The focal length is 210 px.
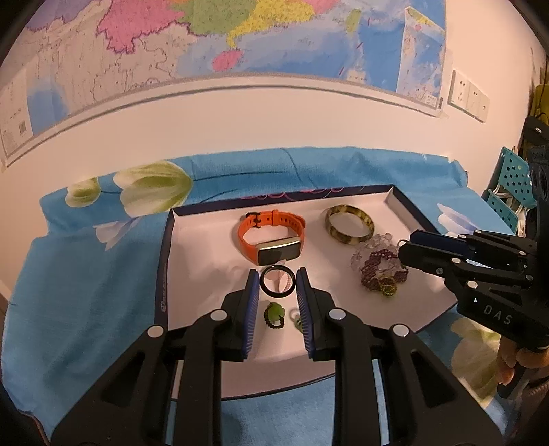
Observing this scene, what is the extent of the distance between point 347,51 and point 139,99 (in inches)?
11.56

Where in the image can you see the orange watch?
(271, 236)

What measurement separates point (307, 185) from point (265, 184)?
0.07 m

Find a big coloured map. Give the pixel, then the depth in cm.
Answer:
(219, 44), 18.5 cm

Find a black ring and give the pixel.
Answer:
[277,280]

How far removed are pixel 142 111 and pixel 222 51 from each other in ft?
0.42

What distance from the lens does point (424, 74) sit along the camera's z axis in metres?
0.25

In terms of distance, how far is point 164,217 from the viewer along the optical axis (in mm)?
233

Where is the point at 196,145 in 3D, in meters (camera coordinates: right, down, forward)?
(-0.112, -0.105, 0.268)

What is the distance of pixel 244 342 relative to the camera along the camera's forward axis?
70 millimetres

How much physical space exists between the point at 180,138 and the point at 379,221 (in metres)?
0.29

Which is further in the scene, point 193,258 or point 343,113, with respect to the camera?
point 343,113

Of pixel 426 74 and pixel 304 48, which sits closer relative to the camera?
pixel 304 48

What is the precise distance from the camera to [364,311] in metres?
0.16

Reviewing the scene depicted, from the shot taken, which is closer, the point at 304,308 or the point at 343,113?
the point at 304,308

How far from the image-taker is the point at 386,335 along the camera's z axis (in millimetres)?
68

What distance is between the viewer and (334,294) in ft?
0.58

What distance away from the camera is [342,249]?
21.6 cm

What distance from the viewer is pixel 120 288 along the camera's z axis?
0.517 ft

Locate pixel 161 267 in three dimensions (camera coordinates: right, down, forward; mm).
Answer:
(-97, 39, 157)
